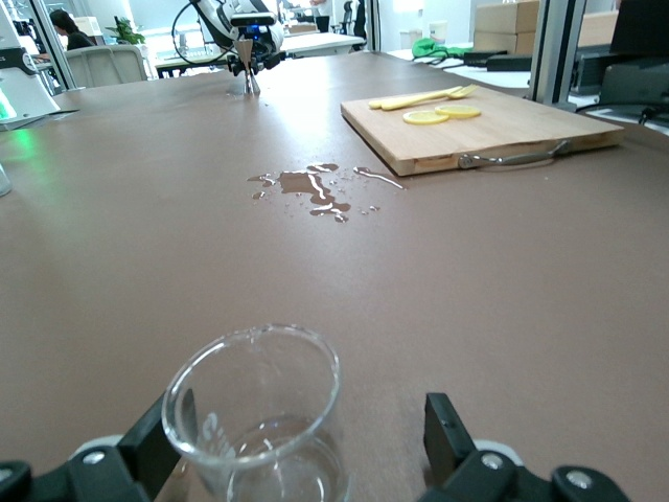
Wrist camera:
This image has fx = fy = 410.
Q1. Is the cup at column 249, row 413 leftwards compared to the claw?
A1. Yes

